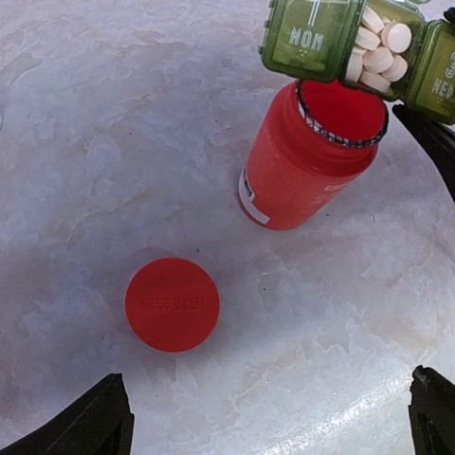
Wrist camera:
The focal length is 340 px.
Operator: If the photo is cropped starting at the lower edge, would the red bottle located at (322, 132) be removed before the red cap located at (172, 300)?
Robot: No
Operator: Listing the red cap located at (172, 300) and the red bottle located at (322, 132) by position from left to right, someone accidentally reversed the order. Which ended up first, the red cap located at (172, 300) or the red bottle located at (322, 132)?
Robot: The red bottle
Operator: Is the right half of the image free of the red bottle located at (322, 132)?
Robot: No
